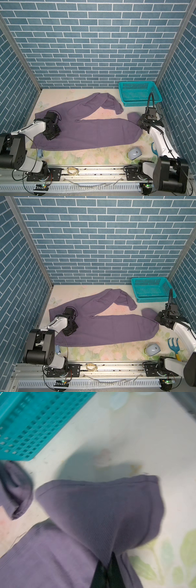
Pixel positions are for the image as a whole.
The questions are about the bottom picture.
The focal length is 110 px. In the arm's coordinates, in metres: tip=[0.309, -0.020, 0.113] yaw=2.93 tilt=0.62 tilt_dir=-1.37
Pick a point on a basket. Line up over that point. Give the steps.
Basket: pixel (14, 439)
Going straight down, the gripper lands at: (120, 529)
Offset right in the image: about -0.177 m
Offset up in the image: about 0.148 m
Image right, in the arm's axes = (cos(yaw), sin(yaw)) = (cos(2.93), sin(2.93)) = (-0.978, 0.210)
Image up, in the arm's axes = (-sin(yaw), cos(yaw)) = (-0.210, -0.978)
Move = offset right * image right + offset up * image up = -0.177 * (-0.978, 0.210) + 0.148 * (-0.210, -0.978) = (0.142, -0.182) m
New position = tip + move = (0.309, -0.020) + (0.142, -0.182) = (0.451, -0.202) m
Length of the move = sqrt(0.142^2 + (-0.182)^2) = 0.231 m
Already lined up (within 0.02 m)? 0.231 >= 0.02, so no
